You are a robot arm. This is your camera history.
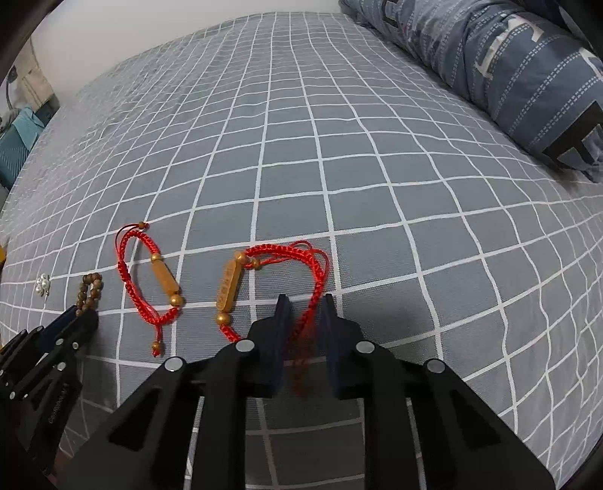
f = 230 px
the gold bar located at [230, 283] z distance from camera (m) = 0.121
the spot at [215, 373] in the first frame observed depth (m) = 0.060
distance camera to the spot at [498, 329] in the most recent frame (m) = 0.099
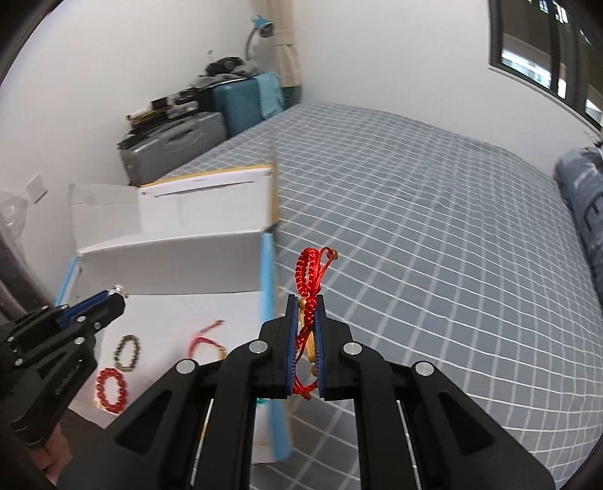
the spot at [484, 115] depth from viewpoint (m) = 0.679
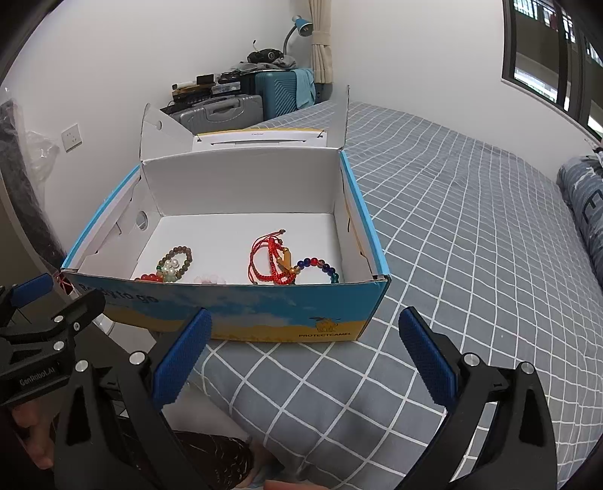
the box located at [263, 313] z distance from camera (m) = 0.182
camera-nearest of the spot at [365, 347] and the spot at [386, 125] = spot at [365, 347]
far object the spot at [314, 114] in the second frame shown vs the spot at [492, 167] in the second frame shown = spot at [314, 114] in the second frame shown
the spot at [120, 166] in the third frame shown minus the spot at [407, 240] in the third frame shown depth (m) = 0.378
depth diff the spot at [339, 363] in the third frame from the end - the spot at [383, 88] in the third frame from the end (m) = -0.204
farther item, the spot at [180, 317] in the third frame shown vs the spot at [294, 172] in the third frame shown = spot at [294, 172] in the third frame shown
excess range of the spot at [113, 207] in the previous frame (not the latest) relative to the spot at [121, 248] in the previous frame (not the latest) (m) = 0.098
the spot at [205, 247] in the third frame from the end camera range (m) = 0.141
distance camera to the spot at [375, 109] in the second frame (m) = 0.972
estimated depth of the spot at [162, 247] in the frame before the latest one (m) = 0.253
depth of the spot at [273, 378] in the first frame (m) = 0.065
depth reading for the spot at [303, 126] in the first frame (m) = 0.212
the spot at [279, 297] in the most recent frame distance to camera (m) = 0.165
